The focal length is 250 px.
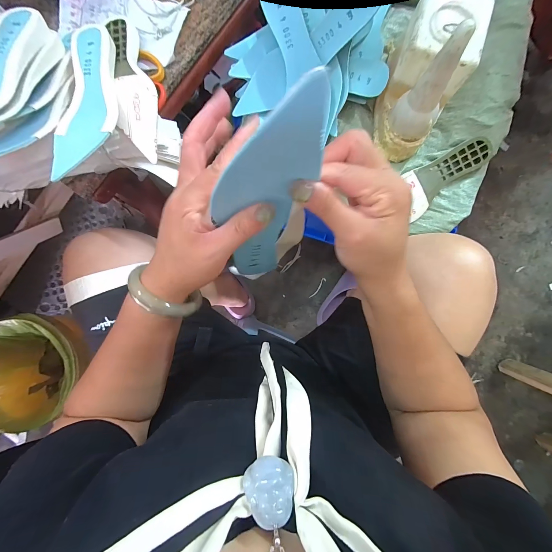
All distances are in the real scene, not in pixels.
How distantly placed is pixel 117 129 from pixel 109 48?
0.401ft

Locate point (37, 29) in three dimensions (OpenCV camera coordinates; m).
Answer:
(-0.319, -0.330, 0.336)

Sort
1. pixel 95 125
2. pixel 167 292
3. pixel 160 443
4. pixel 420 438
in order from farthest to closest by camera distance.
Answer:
pixel 95 125
pixel 420 438
pixel 167 292
pixel 160 443

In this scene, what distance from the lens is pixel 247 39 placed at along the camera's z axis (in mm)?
445

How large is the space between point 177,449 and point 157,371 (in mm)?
129

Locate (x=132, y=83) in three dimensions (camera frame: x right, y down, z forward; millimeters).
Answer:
(-201, -268, 350)

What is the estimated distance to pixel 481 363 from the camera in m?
0.851

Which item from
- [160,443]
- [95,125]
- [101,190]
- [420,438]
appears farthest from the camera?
[101,190]

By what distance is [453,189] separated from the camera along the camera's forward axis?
17.82 inches

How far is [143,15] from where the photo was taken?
40.9 centimetres

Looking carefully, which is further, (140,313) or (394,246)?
(140,313)

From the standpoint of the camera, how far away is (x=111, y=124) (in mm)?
331

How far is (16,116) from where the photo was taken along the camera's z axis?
0.314 m

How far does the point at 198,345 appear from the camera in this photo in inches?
16.58

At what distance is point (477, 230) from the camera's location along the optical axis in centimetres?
86.7

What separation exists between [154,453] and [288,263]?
0.729 metres

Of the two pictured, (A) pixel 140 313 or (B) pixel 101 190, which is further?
(B) pixel 101 190

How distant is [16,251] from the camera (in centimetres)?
67.6

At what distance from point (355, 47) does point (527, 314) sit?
0.985 metres

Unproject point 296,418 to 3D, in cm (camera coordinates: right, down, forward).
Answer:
(1.7, 11.4, 20.2)

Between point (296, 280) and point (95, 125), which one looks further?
point (296, 280)

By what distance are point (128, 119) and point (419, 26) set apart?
0.433 metres

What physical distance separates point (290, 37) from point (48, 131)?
37.2cm
